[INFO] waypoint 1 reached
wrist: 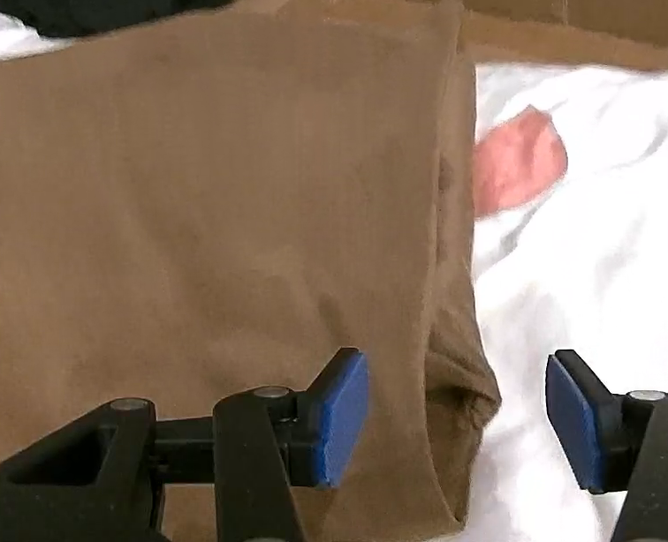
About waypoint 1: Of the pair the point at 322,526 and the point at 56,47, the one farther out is the point at 56,47.
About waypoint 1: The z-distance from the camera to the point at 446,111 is thirty centimetres.
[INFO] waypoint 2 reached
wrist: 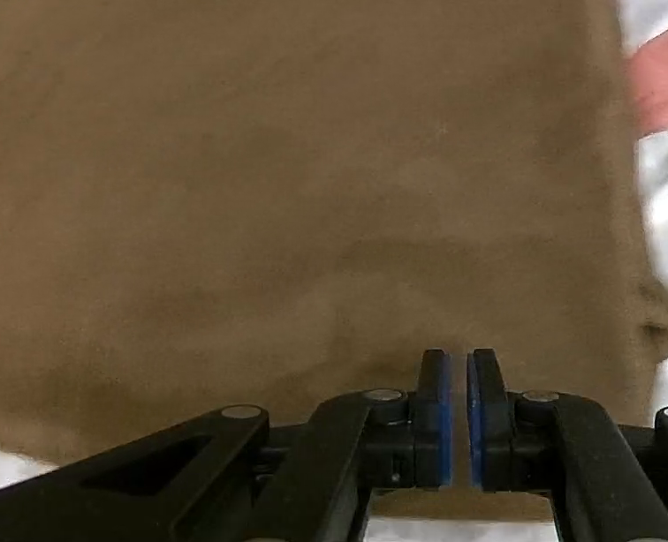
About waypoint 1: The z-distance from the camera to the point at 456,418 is twenty-two centimetres.
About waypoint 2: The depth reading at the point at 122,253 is twenty-eight centimetres.
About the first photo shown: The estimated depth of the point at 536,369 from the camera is twenty-three centimetres.
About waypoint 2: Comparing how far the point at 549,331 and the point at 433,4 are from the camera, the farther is the point at 433,4.
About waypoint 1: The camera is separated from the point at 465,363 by twenty-two centimetres.
